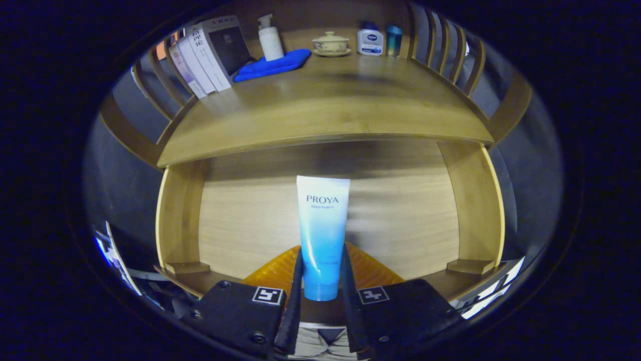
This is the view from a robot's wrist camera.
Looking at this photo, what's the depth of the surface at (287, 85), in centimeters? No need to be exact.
19 cm
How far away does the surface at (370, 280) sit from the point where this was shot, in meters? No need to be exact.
0.08 m
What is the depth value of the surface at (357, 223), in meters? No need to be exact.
0.22 m
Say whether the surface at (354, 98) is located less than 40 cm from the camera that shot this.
Yes
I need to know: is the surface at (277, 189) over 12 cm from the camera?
Yes
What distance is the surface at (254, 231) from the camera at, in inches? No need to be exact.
9 in
